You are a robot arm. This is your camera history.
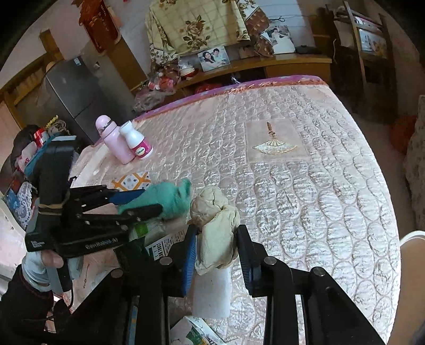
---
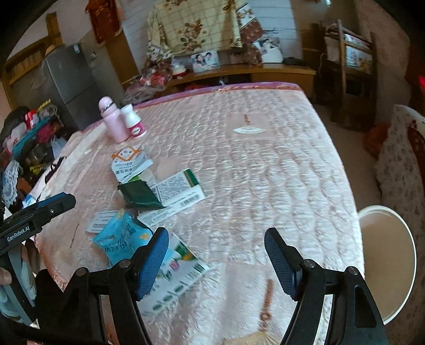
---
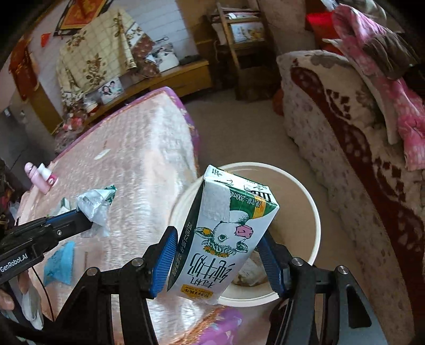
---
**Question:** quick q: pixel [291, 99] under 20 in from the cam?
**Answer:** Nope

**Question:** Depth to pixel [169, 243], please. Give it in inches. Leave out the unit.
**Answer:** 4.0

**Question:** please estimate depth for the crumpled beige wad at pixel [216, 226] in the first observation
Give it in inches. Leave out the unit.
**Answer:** 4.3

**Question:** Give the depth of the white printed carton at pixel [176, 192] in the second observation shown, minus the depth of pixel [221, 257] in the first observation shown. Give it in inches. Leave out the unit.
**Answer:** 4.8

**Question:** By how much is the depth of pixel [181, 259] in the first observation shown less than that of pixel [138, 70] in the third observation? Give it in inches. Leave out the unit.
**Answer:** 43.5

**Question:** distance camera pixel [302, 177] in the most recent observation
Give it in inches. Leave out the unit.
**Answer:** 27.2

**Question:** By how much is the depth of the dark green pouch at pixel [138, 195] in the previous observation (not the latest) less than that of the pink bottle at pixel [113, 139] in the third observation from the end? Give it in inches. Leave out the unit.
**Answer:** 6.5

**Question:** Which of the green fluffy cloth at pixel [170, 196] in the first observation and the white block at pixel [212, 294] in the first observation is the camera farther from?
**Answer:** green fluffy cloth

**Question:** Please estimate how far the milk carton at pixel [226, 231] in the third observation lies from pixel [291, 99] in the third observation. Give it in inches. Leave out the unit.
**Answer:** 29.3

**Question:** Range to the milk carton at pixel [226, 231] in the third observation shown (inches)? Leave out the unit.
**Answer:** 3.7

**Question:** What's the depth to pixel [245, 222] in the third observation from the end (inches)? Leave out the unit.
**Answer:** 7.8

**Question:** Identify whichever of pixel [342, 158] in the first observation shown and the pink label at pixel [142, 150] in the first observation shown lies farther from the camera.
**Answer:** pink label at pixel [142, 150] in the first observation shown

